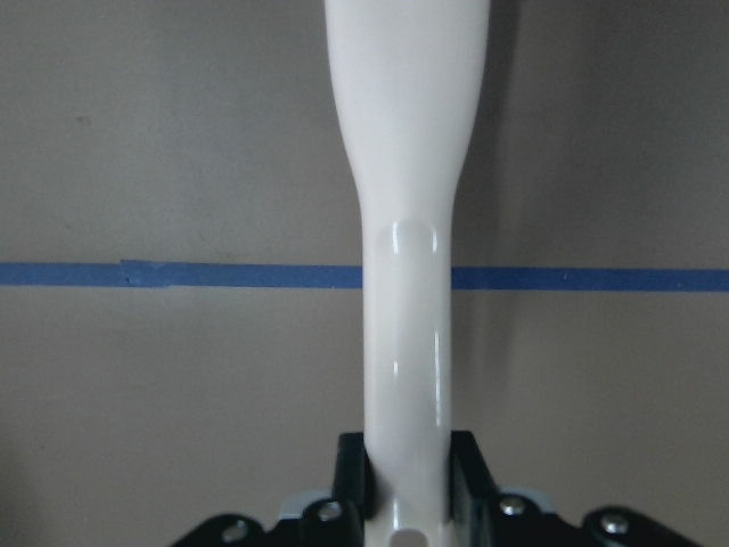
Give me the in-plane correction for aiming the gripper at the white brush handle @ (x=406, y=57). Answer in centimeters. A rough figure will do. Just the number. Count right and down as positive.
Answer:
[0, -11]
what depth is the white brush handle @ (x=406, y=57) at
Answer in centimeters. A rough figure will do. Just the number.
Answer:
13
